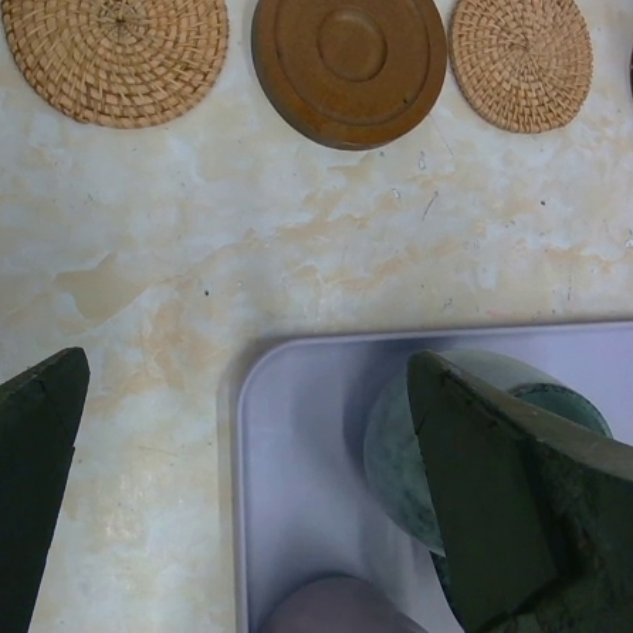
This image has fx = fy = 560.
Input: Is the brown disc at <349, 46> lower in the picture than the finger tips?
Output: No.
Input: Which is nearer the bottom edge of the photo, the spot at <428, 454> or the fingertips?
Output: The spot at <428, 454> is nearer the bottom of the photo than the fingertips.
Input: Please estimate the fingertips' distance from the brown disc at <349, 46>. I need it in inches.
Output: About 8.4 in from the brown disc at <349, 46>.
